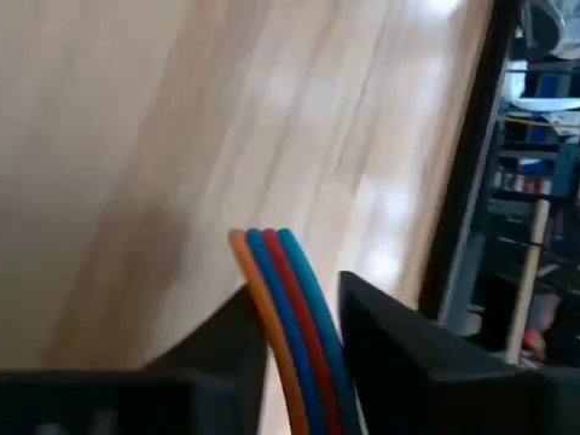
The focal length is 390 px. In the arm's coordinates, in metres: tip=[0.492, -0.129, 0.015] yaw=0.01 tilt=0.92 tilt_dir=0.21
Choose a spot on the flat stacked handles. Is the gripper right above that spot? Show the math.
Flat stacked handles: pixel (285, 315)
Going straight down, the gripper lands at: (251, 271)
Error right in the picture ≈ -0.025 m, after correcting for the viewing angle (in raw pixels, the point is right of the landing spot)
Error up in the picture ≈ 0.004 m
Picture right, in the arm's axes = (cos(yaw), sin(yaw)) = (cos(0.01), sin(0.01)) = (1.000, 0.010)
Picture up, in the arm's axes = (-sin(yaw), cos(yaw)) = (-0.010, 1.000)
Move = error right × picture right + error up × picture up = -0.025 × (1.000, 0.010) + 0.004 × (-0.010, 1.000) = (-0.025, 0.004) m
Target = tip + move = (0.492, -0.129) + (-0.025, 0.004) = (0.467, -0.125) m
Distance to move = √((-0.025)² + 0.004²) = 0.025 m
Lined up (within 0.02 m)? 0.025 ≥ 0.02, so no
